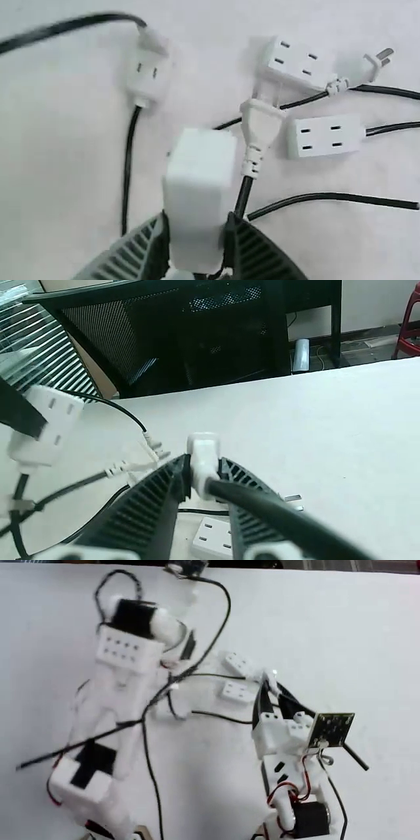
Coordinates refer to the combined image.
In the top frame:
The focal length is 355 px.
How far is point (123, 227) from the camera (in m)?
0.282
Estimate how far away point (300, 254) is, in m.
0.279
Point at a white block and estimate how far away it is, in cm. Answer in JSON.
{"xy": [200, 178], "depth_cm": 10.7}
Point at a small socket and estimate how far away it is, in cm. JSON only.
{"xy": [150, 70], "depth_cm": 27.1}
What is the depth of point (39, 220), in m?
0.287
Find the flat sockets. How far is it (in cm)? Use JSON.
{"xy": [326, 137], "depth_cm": 26.2}
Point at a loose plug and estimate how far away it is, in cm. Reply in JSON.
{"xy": [261, 125], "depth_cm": 19.9}
